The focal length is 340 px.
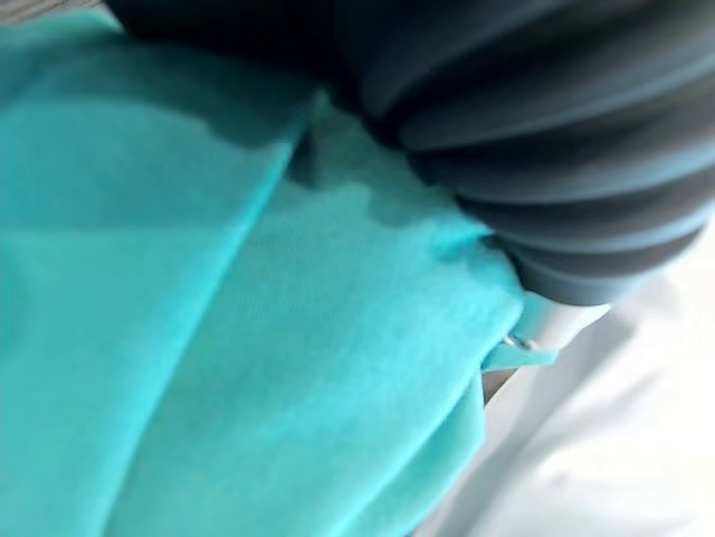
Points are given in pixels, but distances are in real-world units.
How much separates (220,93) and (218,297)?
0.041 metres

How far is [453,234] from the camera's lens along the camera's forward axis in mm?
84

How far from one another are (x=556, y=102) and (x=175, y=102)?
0.071 meters

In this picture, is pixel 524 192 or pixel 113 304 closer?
pixel 113 304

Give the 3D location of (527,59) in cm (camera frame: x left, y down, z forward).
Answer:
(-2.7, -3.7, 5.8)

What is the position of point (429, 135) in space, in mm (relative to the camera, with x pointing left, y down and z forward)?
(-14, -31, 73)

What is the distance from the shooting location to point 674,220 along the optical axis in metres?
0.072

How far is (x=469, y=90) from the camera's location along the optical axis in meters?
0.068

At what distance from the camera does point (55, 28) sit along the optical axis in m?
0.067

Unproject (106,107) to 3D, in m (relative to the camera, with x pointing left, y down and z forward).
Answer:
(0.047, -0.031, 0.061)

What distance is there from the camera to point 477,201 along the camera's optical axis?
0.276 feet

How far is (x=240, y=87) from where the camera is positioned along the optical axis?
0.068 meters

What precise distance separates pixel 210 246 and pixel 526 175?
0.229 ft

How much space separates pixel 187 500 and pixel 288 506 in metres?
0.022

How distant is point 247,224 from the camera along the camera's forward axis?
0.069m

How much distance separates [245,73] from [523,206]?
0.233 feet

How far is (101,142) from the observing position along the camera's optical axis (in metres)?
0.061

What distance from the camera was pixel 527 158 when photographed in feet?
0.250

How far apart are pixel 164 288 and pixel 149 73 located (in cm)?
4.0
